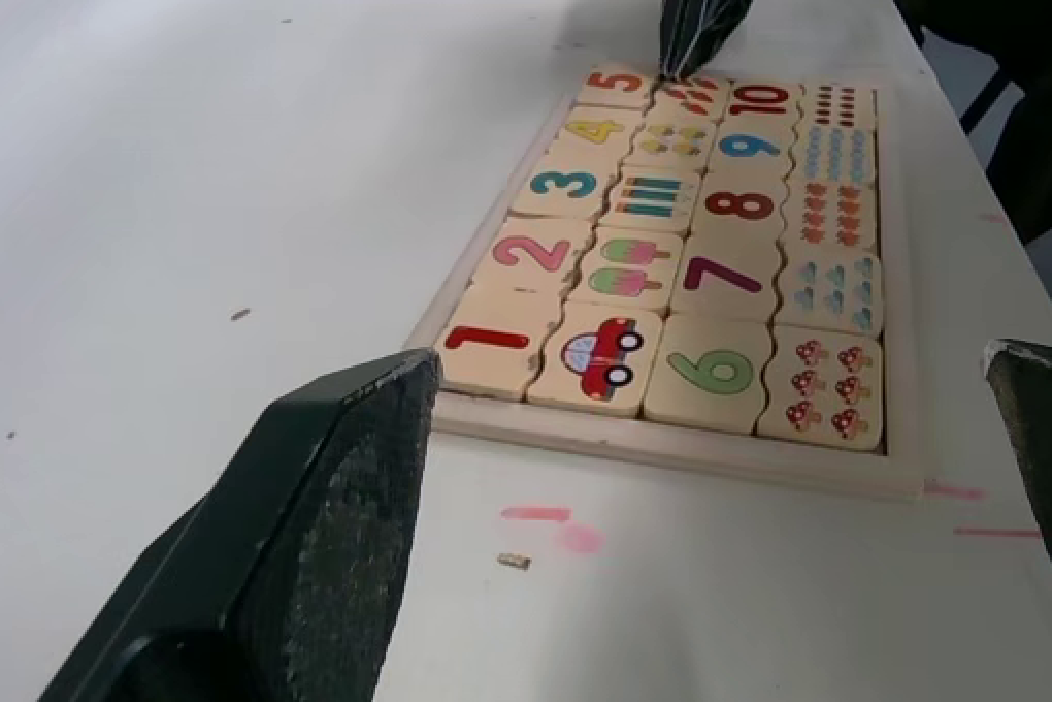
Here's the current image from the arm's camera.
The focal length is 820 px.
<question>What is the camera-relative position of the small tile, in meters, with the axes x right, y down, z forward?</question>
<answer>(0.046, 0.021, 0.200)</answer>
